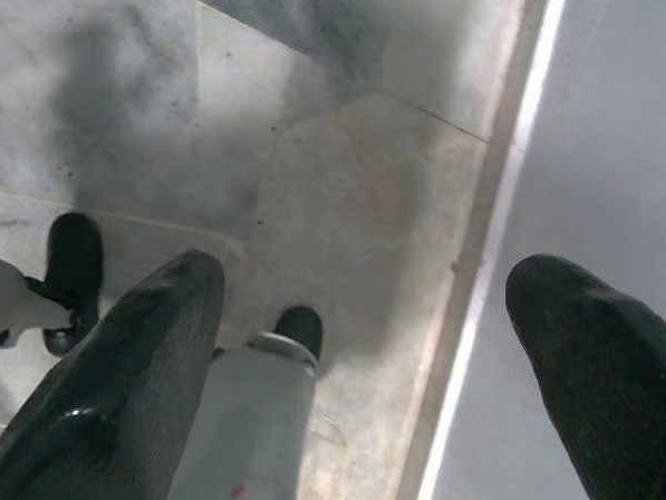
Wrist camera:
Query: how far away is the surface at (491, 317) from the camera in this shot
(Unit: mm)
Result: 529 mm
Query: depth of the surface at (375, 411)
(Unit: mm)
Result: 654 mm
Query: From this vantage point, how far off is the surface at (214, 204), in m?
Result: 0.631 m
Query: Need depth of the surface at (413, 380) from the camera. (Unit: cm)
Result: 65.2 cm
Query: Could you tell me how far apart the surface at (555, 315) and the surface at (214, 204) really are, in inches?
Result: 23.2 in
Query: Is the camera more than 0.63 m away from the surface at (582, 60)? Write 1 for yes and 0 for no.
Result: 0
